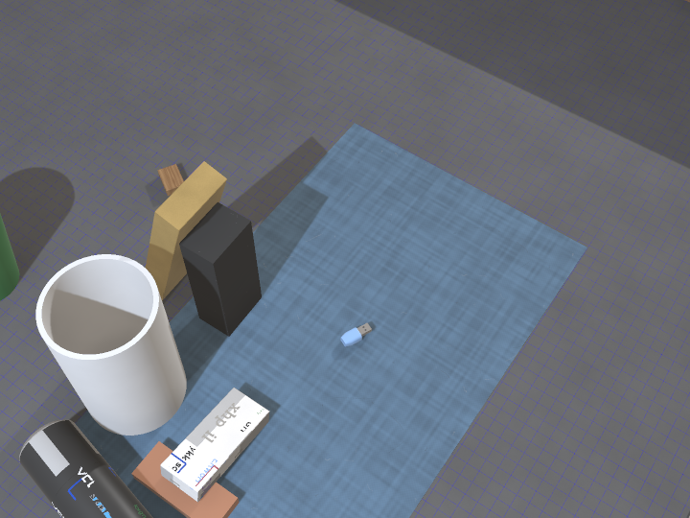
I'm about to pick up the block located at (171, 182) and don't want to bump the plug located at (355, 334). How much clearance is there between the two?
Around 241 millimetres
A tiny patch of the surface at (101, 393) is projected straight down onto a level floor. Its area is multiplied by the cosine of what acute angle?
Around 90°
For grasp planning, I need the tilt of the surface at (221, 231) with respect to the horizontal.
Around 0°
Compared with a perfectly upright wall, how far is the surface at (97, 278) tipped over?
Around 0°
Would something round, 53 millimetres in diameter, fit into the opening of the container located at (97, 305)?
Yep
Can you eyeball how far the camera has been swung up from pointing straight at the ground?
Around 33°
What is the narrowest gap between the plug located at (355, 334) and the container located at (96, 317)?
Around 147 millimetres
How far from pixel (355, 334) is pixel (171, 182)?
Around 262 millimetres
